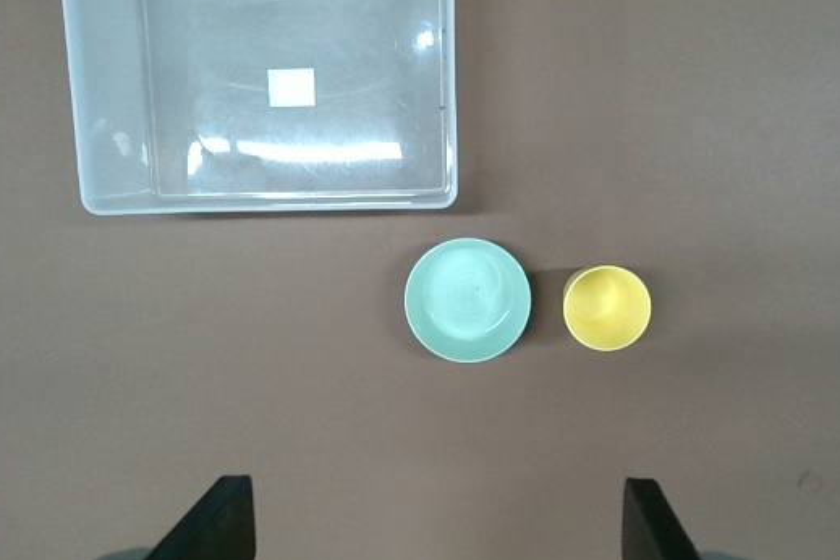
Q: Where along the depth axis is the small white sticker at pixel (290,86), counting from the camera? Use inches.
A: Approximately 24.1 inches.
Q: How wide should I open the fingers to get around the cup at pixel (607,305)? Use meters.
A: 0.081 meters wide.
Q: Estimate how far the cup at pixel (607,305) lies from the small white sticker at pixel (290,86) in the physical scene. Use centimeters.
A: The distance is about 37.4 centimeters.
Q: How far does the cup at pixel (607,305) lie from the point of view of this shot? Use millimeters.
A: I'd estimate 602 millimeters.
